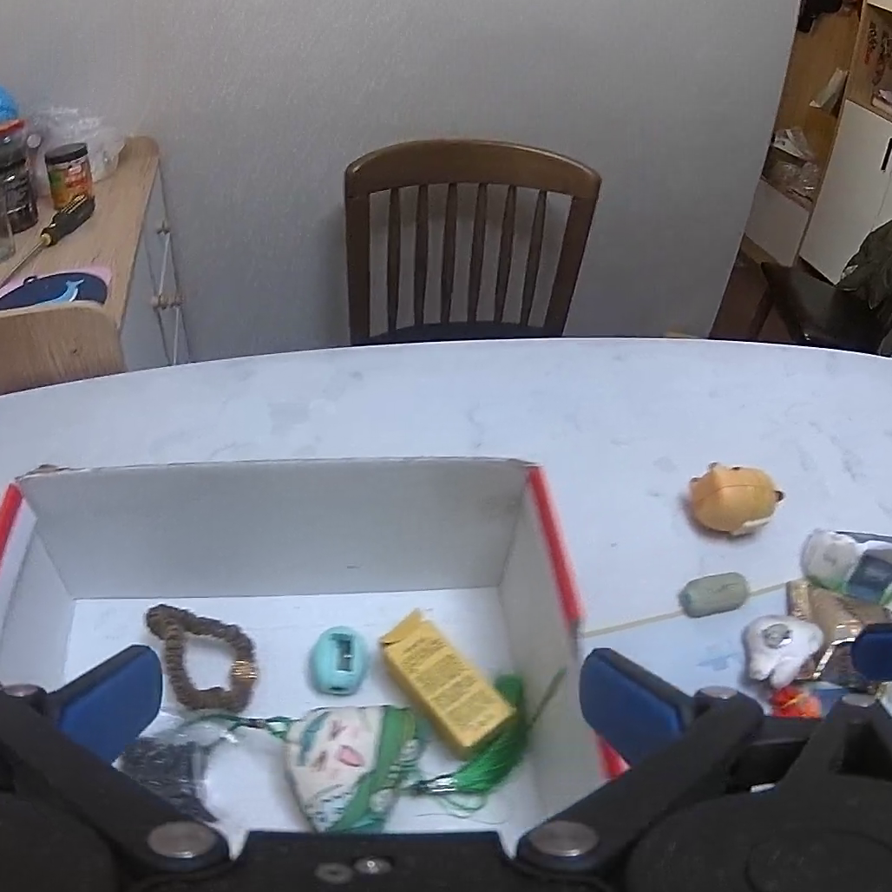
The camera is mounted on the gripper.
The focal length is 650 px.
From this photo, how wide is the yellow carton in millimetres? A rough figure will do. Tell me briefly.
32 mm or so.
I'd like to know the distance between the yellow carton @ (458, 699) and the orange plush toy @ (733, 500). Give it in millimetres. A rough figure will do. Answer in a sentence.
I get 230 mm.
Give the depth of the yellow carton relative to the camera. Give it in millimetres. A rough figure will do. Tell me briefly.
288 mm, roughly.
